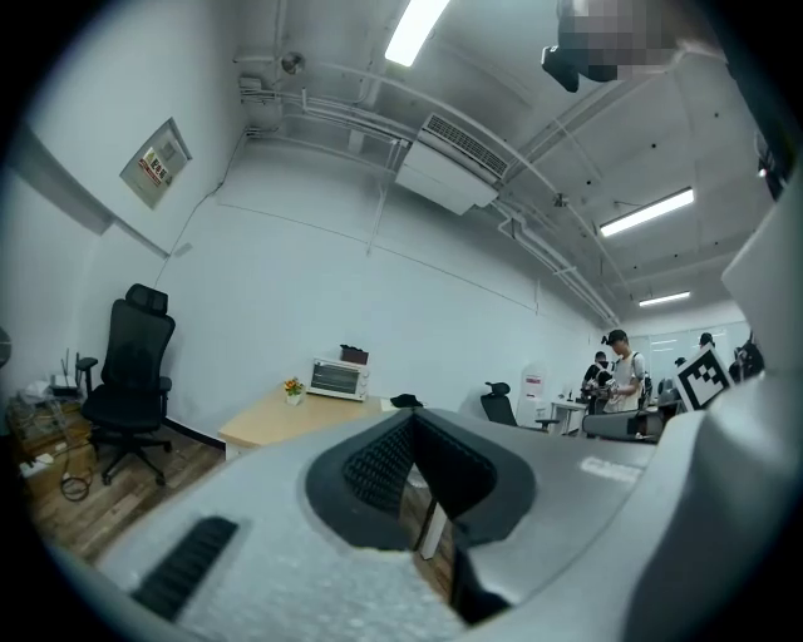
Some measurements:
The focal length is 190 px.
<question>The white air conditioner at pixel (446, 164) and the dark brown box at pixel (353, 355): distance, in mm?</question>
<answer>1851</answer>
